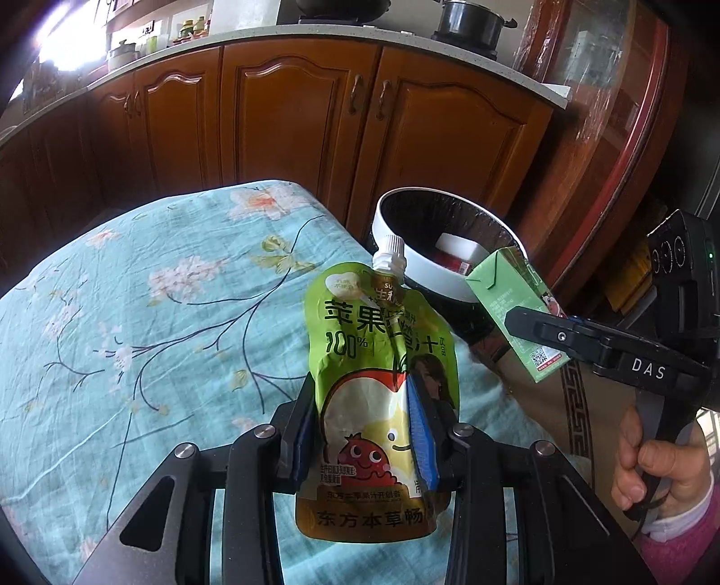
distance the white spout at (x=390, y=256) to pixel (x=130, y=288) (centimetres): 25.7
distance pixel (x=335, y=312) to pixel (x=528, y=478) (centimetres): 9.3
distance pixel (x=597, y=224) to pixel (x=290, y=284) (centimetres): 59.7
